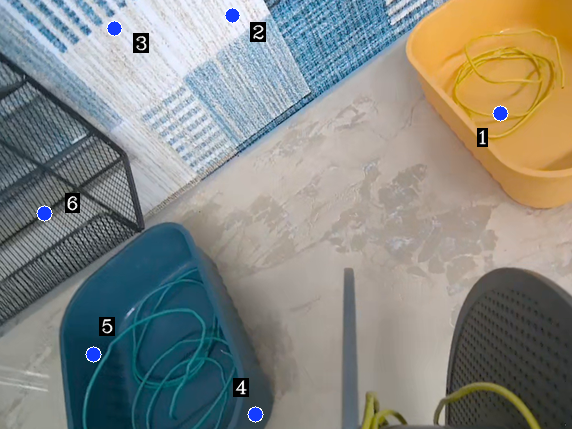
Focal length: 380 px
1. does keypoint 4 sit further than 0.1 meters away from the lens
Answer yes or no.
Yes.
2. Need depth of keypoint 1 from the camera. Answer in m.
~0.376 meters.
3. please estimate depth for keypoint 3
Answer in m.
~0.456 meters.
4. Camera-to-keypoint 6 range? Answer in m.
~0.528 meters.
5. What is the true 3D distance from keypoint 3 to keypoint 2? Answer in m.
~0.123 meters.
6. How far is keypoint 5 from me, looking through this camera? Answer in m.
~0.437 meters.
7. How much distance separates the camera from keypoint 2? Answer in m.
~0.478 meters.
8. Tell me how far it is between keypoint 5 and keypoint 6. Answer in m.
~0.188 meters.
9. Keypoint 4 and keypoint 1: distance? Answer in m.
~0.362 meters.
